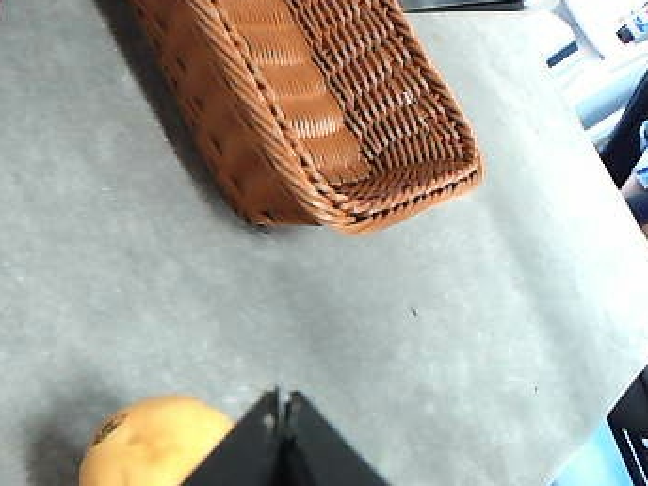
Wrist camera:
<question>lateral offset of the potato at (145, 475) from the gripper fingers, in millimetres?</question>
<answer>Relative to the jaws, the side-to-side position of the potato at (145, 475) is 40 mm to the left.</answer>
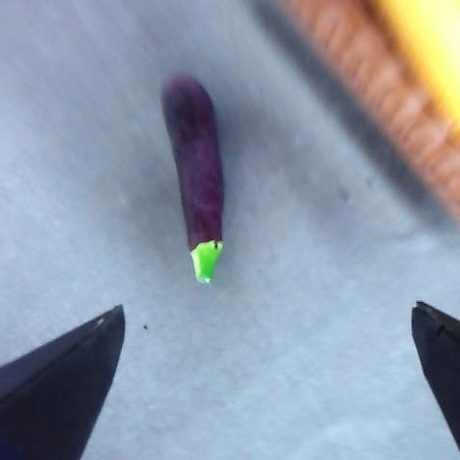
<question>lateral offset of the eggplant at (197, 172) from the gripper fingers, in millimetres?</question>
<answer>Relative to the jaws, the side-to-side position of the eggplant at (197, 172) is 57 mm to the left.</answer>
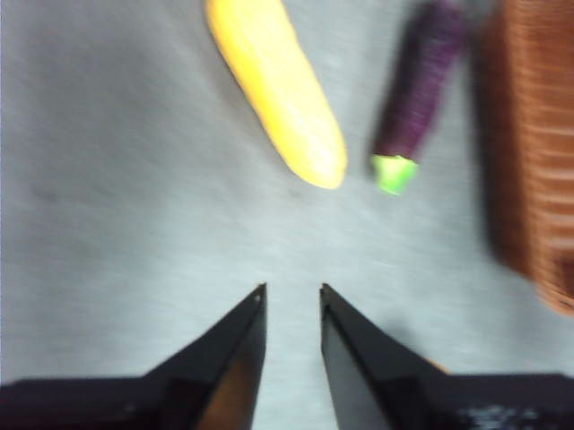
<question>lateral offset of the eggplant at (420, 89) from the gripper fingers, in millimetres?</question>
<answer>Relative to the jaws, the side-to-side position of the eggplant at (420, 89) is 94 mm to the right.</answer>
